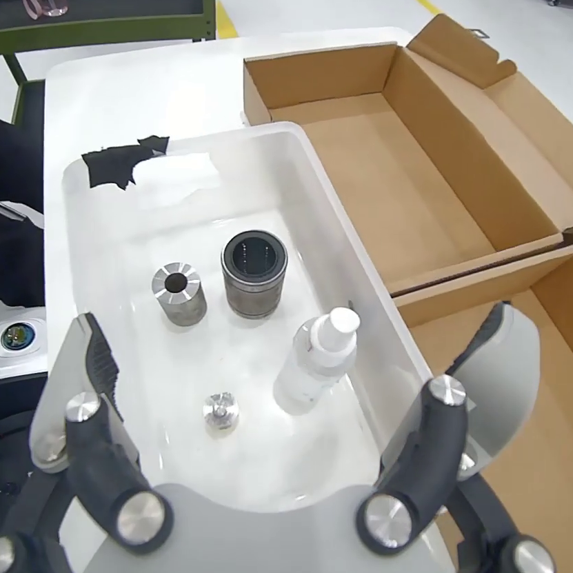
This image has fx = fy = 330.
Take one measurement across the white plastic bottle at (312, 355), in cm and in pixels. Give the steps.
Physical size ≈ 3.8 cm
Opposite edges: (293, 338), (339, 379)
Size in pixels = √((339 − 293)² + (379 − 338)²) = 62 px
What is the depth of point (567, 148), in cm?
43.6
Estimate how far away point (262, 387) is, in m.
0.280
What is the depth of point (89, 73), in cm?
45.1
